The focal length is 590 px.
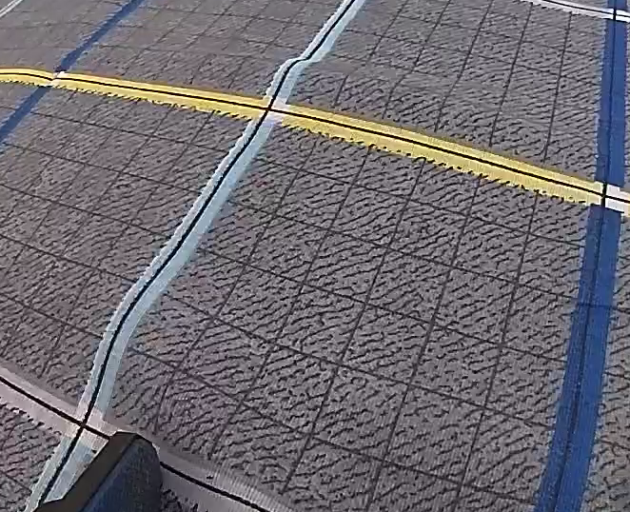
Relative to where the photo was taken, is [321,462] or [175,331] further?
[175,331]

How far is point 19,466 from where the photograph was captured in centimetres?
11.9

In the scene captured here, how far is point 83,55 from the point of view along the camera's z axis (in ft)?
0.739

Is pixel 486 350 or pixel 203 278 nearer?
pixel 486 350

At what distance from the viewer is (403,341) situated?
12.7 cm

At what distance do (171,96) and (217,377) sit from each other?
0.110 m

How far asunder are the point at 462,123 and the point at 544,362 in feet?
0.263

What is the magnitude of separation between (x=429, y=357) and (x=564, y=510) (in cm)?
4.4

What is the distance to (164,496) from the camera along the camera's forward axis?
11.2 cm

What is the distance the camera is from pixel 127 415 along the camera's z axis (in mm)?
124

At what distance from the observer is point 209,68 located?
0.665ft

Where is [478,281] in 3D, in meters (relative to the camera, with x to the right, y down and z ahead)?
(0.038, 0.006, 0.134)

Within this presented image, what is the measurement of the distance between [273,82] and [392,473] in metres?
0.134

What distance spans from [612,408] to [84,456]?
116 mm

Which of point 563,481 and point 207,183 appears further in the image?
point 207,183

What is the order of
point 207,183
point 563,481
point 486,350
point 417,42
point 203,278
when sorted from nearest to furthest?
point 563,481 < point 486,350 < point 203,278 < point 207,183 < point 417,42

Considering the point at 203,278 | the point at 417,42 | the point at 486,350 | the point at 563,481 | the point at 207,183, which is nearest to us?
the point at 563,481

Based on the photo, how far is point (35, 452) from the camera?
120mm

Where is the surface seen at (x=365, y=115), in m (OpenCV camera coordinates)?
(0.015, -0.043, 0.175)

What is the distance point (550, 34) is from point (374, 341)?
0.142 m

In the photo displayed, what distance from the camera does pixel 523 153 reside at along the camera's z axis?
0.158 metres

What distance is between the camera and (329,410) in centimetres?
11.9

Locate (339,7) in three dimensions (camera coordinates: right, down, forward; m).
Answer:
(0.007, -0.099, 0.219)
